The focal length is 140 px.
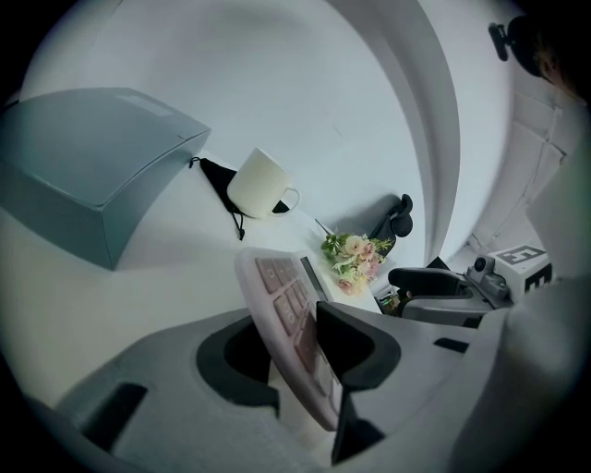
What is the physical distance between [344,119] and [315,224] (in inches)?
14.58

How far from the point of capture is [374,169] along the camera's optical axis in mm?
508

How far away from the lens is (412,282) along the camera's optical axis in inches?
6.29

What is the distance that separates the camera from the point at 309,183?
1.567ft

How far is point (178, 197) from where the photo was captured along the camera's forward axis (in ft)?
0.471

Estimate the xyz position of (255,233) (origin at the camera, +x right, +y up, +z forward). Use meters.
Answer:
(-0.063, 0.003, 0.212)

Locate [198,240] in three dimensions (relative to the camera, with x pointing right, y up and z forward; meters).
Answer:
(-0.103, -0.006, 0.130)

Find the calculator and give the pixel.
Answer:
[290, 323]

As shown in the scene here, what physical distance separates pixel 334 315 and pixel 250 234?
0.160 metres

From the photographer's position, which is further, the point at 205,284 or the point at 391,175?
the point at 391,175

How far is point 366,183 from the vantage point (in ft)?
1.793

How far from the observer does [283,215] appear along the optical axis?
0.335 meters

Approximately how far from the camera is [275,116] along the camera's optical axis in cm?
31.1

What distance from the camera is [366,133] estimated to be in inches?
15.65

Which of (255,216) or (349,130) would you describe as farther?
(349,130)

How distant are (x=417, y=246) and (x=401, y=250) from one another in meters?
0.349

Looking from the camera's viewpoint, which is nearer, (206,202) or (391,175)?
(206,202)

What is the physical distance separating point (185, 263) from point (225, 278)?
0.134 feet
